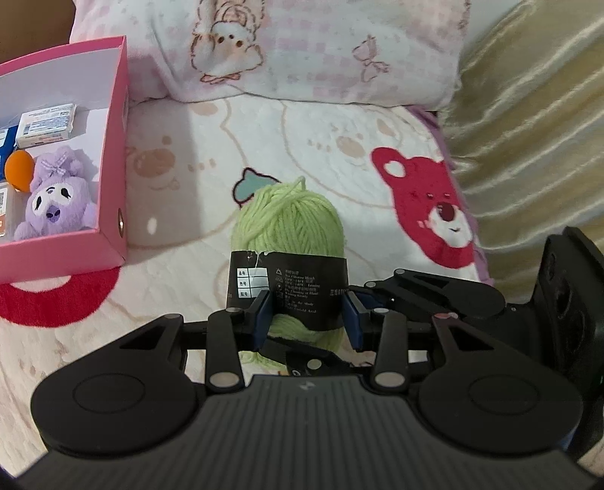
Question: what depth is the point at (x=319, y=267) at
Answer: 14.9 centimetres.

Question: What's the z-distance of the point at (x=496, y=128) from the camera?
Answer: 65.8 centimetres.

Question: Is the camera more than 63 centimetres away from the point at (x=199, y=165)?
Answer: No.

